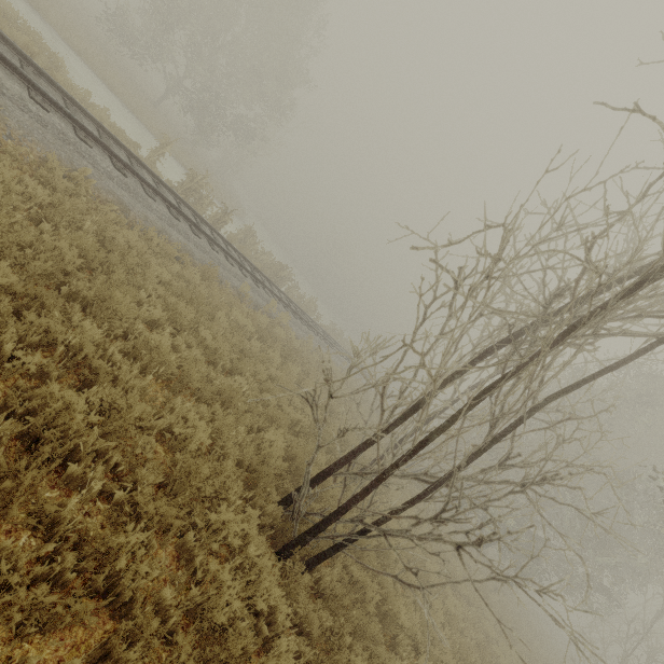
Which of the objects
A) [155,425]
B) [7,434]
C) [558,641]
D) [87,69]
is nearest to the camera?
[7,434]

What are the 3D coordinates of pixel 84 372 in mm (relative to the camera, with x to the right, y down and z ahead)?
(-3054, 499, 4238)

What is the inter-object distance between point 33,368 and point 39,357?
0.12 m

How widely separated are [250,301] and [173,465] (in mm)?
9028

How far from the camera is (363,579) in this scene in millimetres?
6284

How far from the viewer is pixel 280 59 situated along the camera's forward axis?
28.0 m

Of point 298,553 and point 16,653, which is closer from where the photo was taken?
point 16,653

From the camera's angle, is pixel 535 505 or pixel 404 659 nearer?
pixel 535 505

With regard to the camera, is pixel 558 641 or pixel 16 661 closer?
pixel 16 661

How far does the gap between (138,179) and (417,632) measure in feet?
43.6

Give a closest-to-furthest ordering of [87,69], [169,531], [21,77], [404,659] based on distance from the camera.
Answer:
[169,531] → [404,659] → [21,77] → [87,69]

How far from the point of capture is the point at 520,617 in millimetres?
19188

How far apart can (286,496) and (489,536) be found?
11.0ft

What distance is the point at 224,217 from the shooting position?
1735cm

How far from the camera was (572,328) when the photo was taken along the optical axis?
402 centimetres

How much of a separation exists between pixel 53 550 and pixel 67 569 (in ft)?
1.13

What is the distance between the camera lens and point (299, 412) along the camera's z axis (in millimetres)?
9218

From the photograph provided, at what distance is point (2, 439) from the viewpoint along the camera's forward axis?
3.02m

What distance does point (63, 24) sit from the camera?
1806 centimetres

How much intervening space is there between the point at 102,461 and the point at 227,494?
1.73m

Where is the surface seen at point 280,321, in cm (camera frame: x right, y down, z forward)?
(-235, -47, 1576)

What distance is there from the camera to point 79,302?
525cm

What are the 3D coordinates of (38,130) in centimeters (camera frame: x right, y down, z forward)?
(-587, -401, 681)
